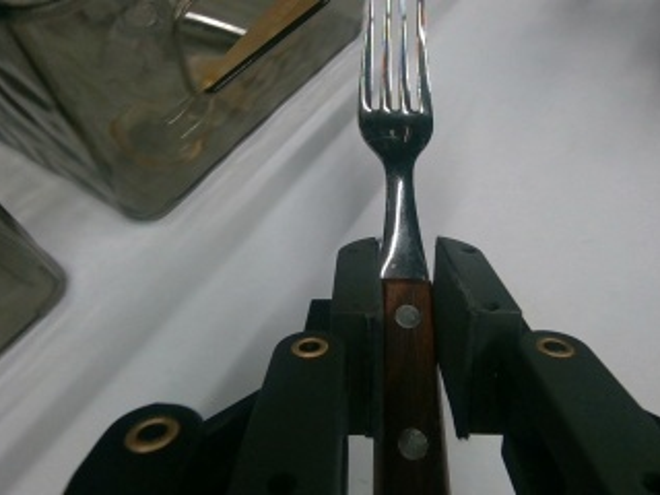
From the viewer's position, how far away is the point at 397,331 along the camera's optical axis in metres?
0.090

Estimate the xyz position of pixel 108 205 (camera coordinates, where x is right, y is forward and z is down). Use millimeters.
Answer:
(-79, 167, -15)

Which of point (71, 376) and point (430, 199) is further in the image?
point (430, 199)

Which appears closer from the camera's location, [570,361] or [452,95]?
[570,361]

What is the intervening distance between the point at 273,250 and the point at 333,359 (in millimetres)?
95

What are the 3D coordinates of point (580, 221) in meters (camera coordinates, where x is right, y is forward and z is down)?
(0.097, 0.166, -0.010)

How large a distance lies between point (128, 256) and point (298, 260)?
57mm

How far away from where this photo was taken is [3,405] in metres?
0.131

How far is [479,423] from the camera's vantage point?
0.243ft

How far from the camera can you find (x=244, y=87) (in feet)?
0.547

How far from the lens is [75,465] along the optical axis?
123 mm

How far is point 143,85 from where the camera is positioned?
128mm

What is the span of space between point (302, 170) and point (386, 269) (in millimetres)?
88

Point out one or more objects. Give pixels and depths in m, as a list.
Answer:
- fork (397, 135): 0.137 m

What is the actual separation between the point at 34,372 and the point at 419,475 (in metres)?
0.117

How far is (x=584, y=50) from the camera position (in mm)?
224

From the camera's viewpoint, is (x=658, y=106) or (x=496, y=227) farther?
(x=658, y=106)

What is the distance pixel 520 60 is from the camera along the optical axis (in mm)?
218
